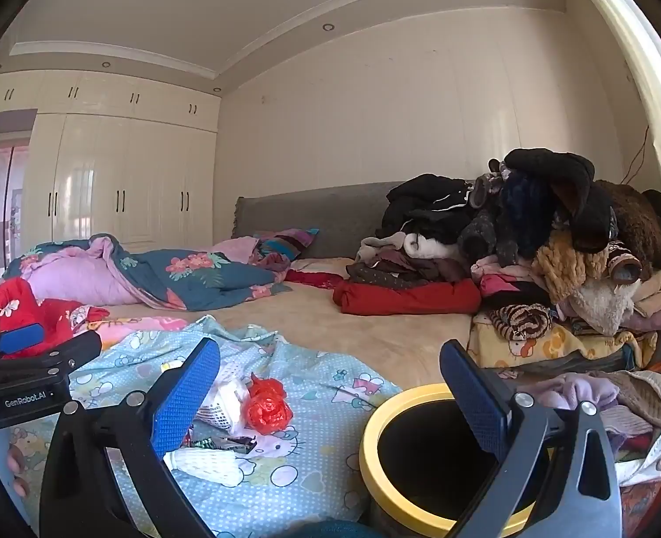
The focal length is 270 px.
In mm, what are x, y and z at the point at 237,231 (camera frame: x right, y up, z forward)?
(-873, 346, 2402)

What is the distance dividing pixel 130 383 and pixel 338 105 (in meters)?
2.266

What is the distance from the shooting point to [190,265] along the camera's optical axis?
3.433 feet

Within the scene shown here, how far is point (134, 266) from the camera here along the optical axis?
1.003 metres

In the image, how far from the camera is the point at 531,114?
3.772 feet

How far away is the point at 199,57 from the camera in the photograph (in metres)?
2.011

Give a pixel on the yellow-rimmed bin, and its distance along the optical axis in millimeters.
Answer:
[377, 423], 290 millimeters

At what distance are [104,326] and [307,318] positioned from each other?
0.637 meters

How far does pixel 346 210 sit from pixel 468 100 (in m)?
1.180

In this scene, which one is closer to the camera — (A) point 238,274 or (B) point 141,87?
(A) point 238,274

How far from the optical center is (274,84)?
231.7 centimetres

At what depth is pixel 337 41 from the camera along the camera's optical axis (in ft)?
6.030

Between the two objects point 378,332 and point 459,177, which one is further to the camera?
point 459,177

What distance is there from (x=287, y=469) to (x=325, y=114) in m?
2.353

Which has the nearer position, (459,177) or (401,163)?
(459,177)

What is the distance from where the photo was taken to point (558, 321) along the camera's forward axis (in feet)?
2.114

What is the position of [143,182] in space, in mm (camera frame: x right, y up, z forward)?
(-2006, 920, 2265)

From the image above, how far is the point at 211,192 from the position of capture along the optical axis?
3.026 meters
